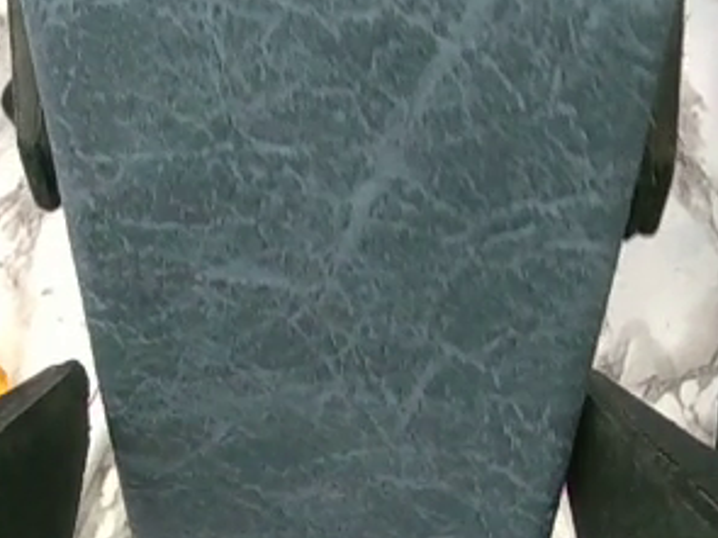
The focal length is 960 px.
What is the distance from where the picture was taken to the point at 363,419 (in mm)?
125

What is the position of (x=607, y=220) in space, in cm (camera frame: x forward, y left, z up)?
(10.3, -2.7, 0.5)

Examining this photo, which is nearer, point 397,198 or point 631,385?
point 397,198

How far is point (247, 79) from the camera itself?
0.099 metres

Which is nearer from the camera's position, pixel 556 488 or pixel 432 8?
pixel 432 8

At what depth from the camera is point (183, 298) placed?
0.117 metres

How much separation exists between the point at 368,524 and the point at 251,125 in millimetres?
63

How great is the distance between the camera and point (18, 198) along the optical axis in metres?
0.669

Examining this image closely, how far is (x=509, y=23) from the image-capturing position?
0.302ft

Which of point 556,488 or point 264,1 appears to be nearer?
point 264,1

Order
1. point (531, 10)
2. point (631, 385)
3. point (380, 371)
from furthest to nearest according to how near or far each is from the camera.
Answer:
1. point (631, 385)
2. point (380, 371)
3. point (531, 10)

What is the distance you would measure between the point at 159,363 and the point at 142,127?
0.034m

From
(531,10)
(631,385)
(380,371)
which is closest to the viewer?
(531,10)

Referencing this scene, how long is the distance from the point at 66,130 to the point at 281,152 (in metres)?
0.024

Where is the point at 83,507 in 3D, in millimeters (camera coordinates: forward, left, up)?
(530, 153, -132)

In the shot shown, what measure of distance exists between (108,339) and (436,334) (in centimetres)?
4.2

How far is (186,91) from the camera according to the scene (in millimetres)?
101

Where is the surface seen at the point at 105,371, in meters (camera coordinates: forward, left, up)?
(0.125, 0.033, -0.013)

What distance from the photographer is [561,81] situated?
0.095 meters

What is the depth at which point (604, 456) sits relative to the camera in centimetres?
11.8

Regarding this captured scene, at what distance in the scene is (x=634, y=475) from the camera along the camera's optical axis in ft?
0.348

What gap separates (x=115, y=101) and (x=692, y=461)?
7.3 centimetres

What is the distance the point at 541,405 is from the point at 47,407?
6.5 centimetres
